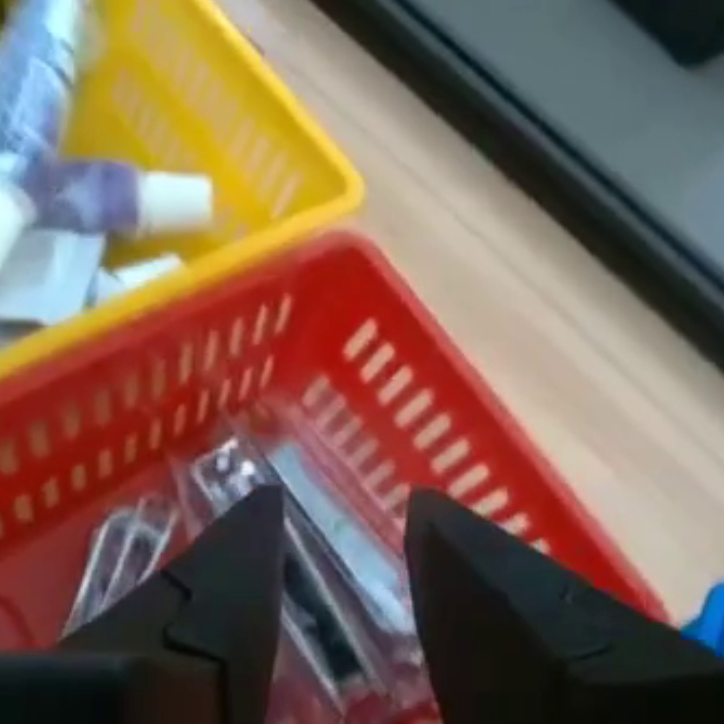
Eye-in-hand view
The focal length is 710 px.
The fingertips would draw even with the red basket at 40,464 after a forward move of 38 mm.
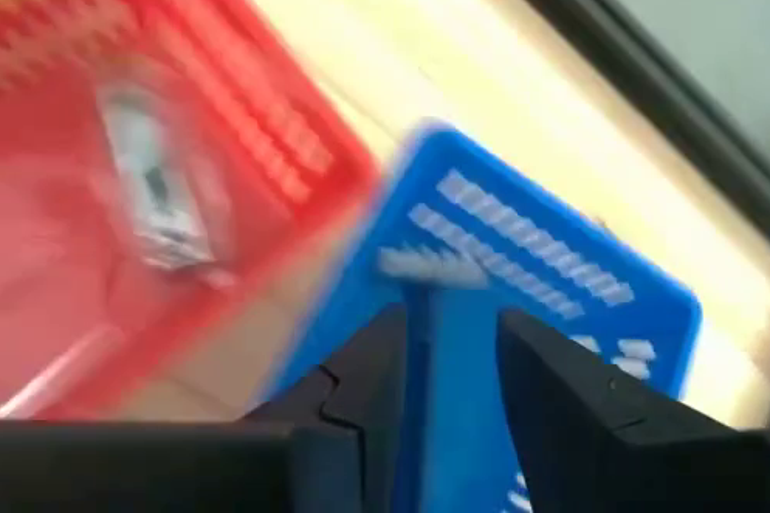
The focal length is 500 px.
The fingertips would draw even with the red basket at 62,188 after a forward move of 59 mm.
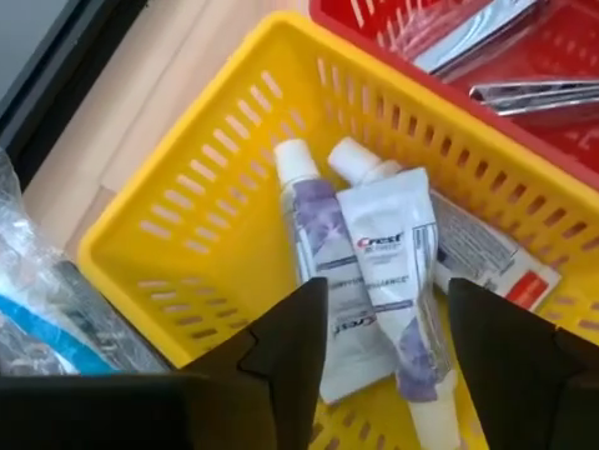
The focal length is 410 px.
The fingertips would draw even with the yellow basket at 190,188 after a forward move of 51 mm.
